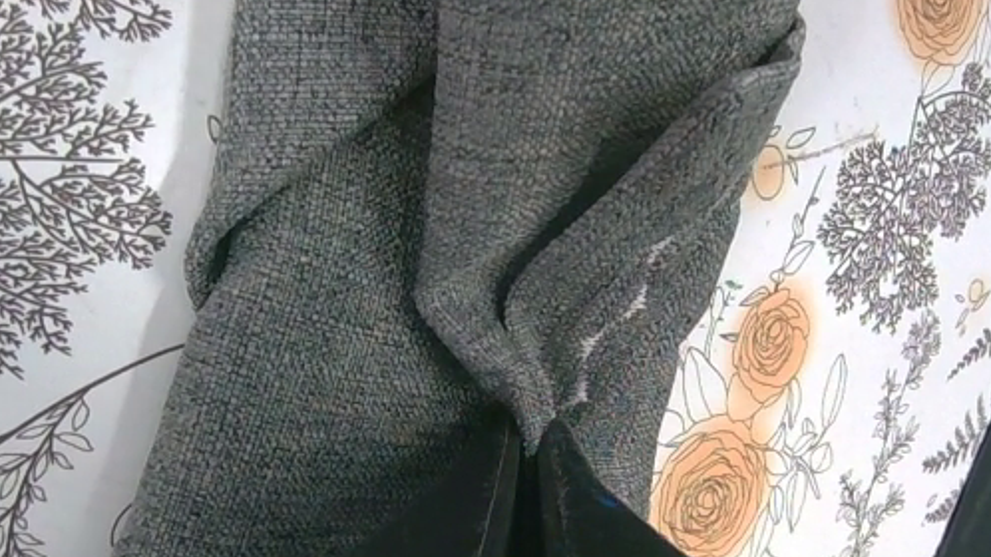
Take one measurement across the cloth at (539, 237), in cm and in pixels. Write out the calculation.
True span: about 9.4 cm
Endpoints: (215, 170), (715, 274)
Span in pixels = sqrt((715 - 215)^2 + (274 - 170)^2) = 511 px
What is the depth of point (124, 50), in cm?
11.1
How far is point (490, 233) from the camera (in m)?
0.12
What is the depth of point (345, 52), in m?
0.12
